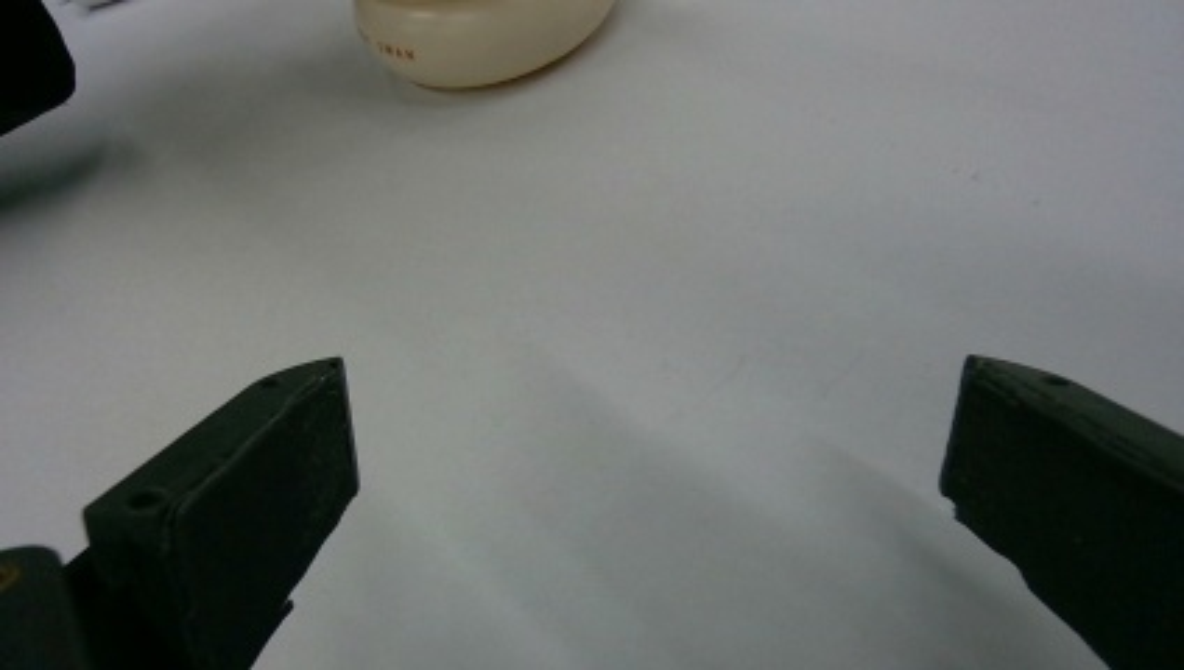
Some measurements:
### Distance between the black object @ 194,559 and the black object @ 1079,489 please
10.2 cm.

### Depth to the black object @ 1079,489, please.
7.1 cm.

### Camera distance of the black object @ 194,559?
6.7 cm.

